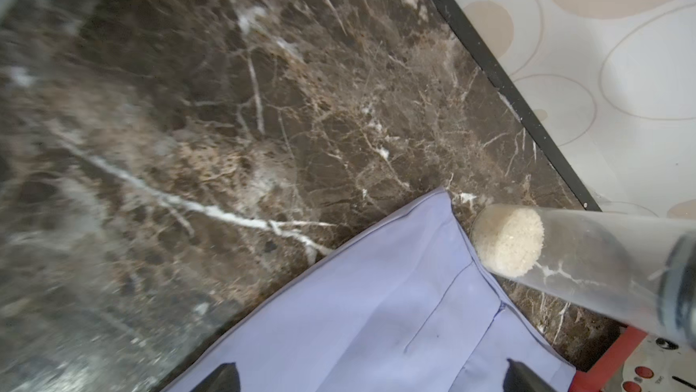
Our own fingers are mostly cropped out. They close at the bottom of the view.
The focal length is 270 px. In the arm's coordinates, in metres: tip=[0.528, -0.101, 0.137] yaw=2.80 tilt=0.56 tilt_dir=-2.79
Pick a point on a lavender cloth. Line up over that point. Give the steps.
Lavender cloth: at (369, 356)
Going straight down, the gripper lands at: (304, 284)
Gap right in the image ≈ 0.053 m
Gap up in the image ≈ -0.065 m
Image right, in the arm's axes = (cos(yaw), sin(yaw)) = (cos(2.80), sin(2.80)) = (-0.942, 0.335)
Image up, in the arm's axes = (-sin(yaw), cos(yaw)) = (-0.335, -0.942)
Move = gap right × image right + gap up × image up = 0.053 × (-0.942, 0.335) + (-0.065) × (-0.335, -0.942) = (-0.028, 0.079) m
Target = tip + move = (0.528, -0.101) + (-0.028, 0.079) = (0.500, -0.022) m
Length of the move = √((-0.028)² + 0.079²) = 0.084 m
Lined up to begin with (within 0.02 m)? 0.084 ≥ 0.02, so no
